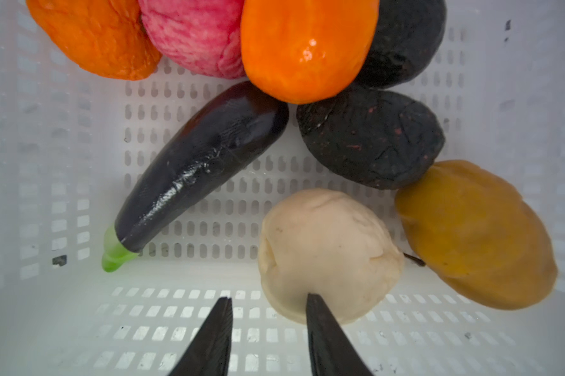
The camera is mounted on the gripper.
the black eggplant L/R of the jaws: Left.
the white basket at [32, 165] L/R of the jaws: Left.
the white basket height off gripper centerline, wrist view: 1.8 inches up.
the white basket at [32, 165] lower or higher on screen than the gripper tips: Higher.
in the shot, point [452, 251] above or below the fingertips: Above.
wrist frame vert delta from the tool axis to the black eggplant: 1.7 inches up.
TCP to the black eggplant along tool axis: 2.0 inches.
